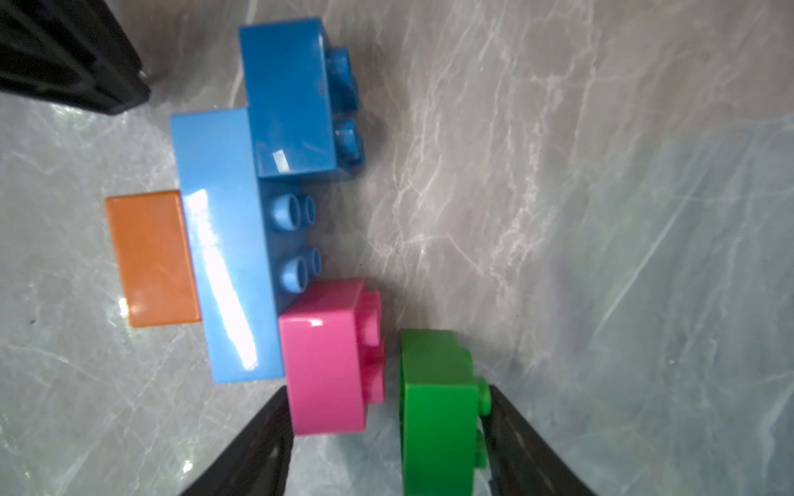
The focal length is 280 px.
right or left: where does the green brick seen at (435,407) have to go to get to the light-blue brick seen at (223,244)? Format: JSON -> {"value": "left"}
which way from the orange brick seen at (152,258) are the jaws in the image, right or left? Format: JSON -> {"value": "right"}
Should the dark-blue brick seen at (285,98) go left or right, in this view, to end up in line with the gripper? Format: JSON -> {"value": "right"}
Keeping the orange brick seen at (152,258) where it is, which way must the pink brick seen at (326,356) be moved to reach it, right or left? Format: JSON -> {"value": "left"}
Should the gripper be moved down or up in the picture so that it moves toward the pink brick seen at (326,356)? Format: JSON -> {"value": "up"}
